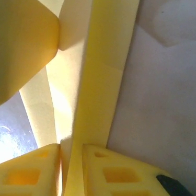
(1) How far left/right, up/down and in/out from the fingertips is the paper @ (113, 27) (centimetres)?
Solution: right by 1.6, up by 5.5 and forward by 1.0
